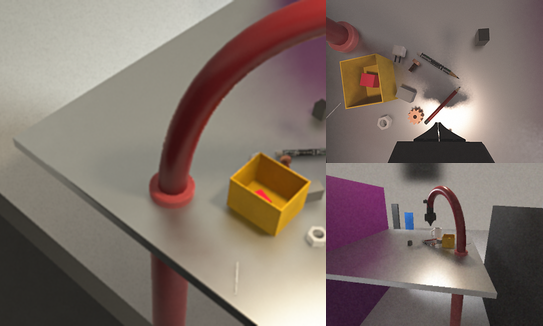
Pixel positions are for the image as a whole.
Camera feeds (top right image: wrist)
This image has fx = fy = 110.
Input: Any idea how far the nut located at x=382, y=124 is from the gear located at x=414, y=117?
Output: roughly 3.9 inches
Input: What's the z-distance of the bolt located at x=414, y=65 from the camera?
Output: roughly 12.1 inches
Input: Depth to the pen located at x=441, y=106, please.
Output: roughly 11.9 inches
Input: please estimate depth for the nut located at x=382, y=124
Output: roughly 12.6 inches
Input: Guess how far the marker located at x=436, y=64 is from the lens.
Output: roughly 12.0 inches
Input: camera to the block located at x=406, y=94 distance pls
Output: roughly 11.5 inches
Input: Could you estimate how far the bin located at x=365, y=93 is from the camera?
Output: roughly 12.8 inches
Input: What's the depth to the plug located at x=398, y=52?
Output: roughly 12.0 inches
